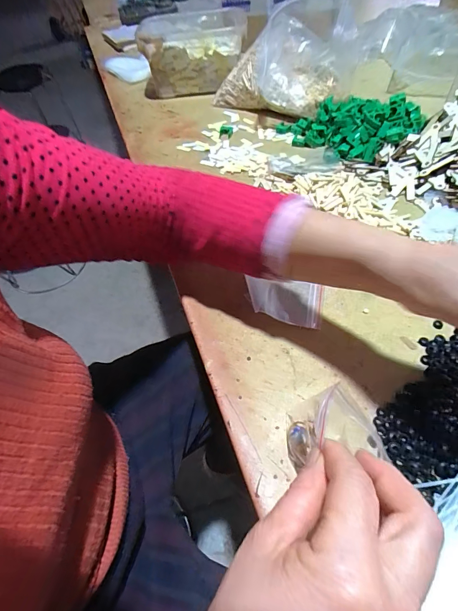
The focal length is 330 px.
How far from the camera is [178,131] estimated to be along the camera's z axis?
0.668 meters

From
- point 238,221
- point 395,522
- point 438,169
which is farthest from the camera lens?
point 438,169

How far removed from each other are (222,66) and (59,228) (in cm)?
69.1

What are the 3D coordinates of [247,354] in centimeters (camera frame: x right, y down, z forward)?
(1.9, 5.1, 35.2)

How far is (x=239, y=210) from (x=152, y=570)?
0.400 metres

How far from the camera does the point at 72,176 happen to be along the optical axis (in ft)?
0.781

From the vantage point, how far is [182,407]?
0.435 meters

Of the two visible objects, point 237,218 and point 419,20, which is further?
point 419,20

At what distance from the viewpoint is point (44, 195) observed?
0.227m

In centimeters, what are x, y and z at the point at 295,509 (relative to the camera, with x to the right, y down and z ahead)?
(3.3, 10.2, 16.7)

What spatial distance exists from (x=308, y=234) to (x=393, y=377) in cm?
17.6

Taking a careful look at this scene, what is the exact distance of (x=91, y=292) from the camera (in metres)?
1.295

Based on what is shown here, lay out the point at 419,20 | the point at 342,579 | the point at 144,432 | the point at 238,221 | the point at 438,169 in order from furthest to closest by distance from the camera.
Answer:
the point at 419,20 → the point at 438,169 → the point at 144,432 → the point at 238,221 → the point at 342,579

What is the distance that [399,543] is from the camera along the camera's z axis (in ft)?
0.476

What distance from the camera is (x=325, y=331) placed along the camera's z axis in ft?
1.245

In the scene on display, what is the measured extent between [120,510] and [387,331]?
348mm

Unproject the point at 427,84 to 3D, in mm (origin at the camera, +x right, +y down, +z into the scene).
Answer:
(416, -462, 694)

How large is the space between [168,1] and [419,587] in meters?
1.707

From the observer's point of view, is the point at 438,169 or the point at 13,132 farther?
the point at 438,169

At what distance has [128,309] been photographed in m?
1.289

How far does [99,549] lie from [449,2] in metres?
1.259

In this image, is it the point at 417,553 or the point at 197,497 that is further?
the point at 197,497

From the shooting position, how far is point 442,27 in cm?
66.2
